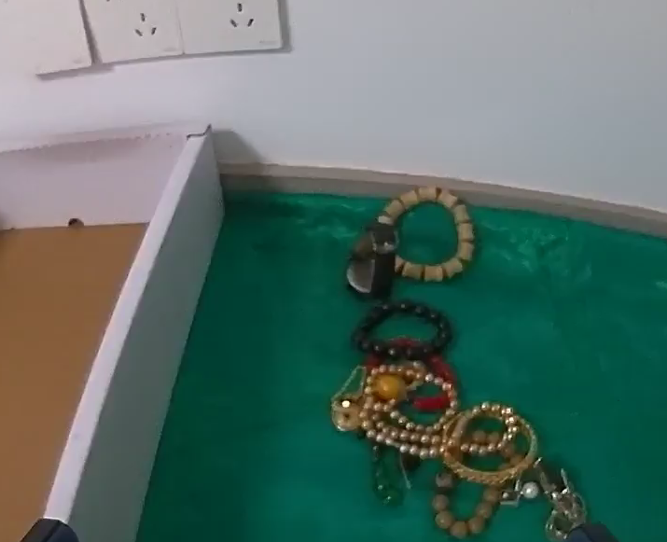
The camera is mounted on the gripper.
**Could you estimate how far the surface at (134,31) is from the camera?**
It's 44.8 centimeters away.

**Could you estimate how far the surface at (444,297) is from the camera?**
It's 48.6 centimeters away.

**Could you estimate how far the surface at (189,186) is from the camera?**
It's 44.9 centimeters away.

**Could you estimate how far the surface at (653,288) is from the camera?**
It's 48.9 centimeters away.

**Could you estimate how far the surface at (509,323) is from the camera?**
It's 46.5 centimeters away.

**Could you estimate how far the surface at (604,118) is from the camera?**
It's 45.8 centimeters away.

